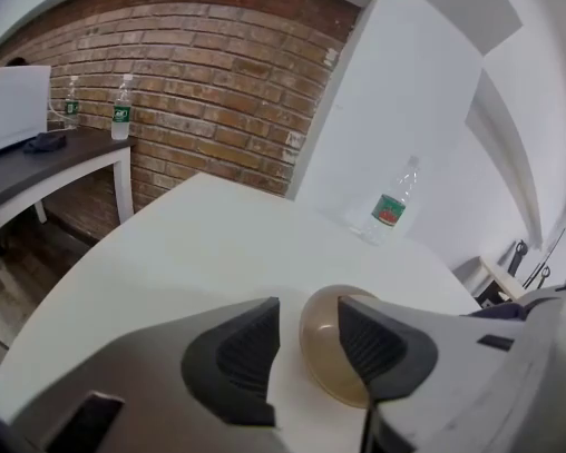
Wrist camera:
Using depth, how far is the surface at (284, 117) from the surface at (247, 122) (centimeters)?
11.8
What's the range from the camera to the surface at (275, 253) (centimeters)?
24.5
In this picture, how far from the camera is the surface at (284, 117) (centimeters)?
46.9
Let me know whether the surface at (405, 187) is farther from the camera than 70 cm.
no
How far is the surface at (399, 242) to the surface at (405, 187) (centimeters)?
21.5
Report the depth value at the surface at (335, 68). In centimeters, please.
37.1
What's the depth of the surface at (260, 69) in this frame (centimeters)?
38.5
